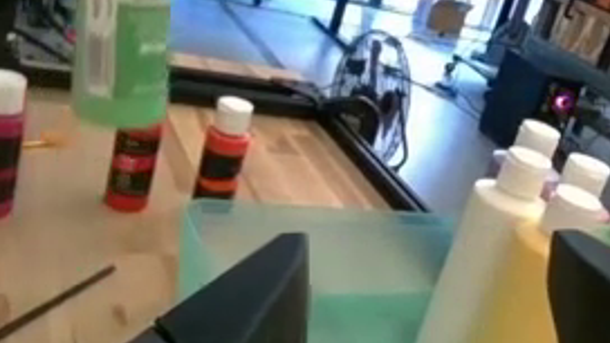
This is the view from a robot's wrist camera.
[INFO] nearer of the spot at (270,3) and the spot at (581,110): spot at (581,110)
[INFO] nearest to cam (the spot at (474,240)|the spot at (472,151)): spot at (474,240)
[INFO] depth to the spot at (449,34) (metres): 5.24
